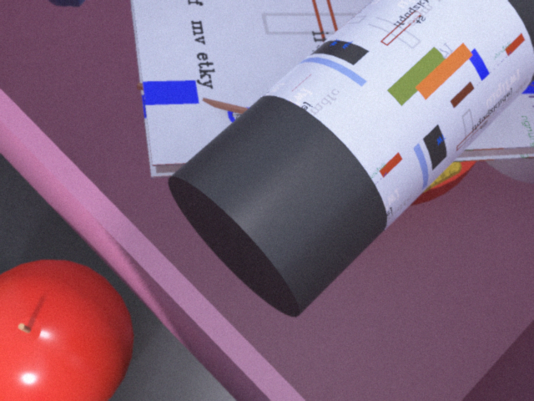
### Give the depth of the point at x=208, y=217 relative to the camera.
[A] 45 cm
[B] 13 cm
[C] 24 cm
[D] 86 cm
[C]

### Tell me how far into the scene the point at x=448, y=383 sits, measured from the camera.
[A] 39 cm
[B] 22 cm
[A]

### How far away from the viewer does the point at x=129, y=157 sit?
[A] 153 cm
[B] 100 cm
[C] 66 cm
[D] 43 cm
[D]

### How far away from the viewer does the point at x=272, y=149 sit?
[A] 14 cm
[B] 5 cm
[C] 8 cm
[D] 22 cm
[D]

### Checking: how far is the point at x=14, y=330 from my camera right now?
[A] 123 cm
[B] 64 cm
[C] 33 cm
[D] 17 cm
[C]

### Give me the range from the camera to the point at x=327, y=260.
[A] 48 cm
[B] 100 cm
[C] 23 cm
[C]

